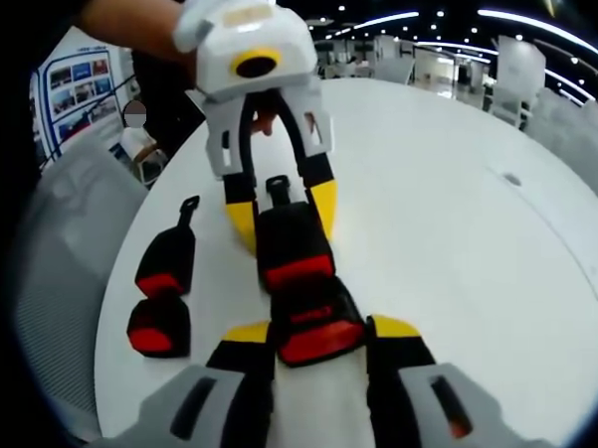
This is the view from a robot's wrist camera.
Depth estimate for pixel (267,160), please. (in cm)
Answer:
31.2
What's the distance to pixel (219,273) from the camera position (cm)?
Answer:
16.8
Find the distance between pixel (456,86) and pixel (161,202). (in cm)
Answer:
637.6
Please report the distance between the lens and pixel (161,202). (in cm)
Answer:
28.6
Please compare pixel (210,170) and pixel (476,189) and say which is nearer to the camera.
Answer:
pixel (476,189)
